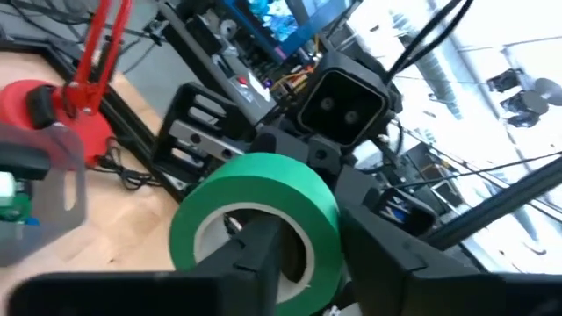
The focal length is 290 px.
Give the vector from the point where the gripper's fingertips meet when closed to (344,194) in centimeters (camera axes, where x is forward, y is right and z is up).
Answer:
(5.0, 2.4, 0.0)

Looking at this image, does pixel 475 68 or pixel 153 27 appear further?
pixel 475 68

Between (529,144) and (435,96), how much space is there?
1236 mm

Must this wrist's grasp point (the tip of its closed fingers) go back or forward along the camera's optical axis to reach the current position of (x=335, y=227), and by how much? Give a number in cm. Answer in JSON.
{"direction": "back", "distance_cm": 1.8}

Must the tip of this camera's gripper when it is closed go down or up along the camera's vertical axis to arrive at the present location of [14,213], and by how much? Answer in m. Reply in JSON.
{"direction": "down", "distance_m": 0.034}

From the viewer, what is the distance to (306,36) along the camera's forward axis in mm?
1289

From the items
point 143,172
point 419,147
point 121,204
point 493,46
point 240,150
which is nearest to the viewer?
point 240,150

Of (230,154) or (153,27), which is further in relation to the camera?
(153,27)

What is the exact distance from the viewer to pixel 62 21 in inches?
78.32

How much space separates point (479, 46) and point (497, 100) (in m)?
0.710

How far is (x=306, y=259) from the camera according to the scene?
0.101 meters

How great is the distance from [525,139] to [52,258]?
14.461 feet

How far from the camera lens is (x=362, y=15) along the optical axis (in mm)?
4215

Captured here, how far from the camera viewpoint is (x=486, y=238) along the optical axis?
4053 mm

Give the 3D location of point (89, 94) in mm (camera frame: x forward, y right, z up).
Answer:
(397, -274, 94)

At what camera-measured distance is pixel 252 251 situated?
6.8 cm

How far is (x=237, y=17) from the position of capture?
0.933 meters

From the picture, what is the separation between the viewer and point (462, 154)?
3.978 m

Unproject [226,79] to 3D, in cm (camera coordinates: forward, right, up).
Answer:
(83.7, -16.8, 24.1)

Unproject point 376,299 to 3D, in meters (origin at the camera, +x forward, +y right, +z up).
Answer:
(0.076, 0.025, -0.037)

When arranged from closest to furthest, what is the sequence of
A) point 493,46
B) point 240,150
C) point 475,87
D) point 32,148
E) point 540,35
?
1. point 240,150
2. point 32,148
3. point 540,35
4. point 493,46
5. point 475,87

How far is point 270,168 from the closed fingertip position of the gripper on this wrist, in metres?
0.025

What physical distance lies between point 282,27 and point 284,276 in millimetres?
1164

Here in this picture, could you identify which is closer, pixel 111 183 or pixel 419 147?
pixel 111 183

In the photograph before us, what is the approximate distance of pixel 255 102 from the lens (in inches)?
36.98

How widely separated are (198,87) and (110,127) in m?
0.429

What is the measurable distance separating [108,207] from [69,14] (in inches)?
89.64
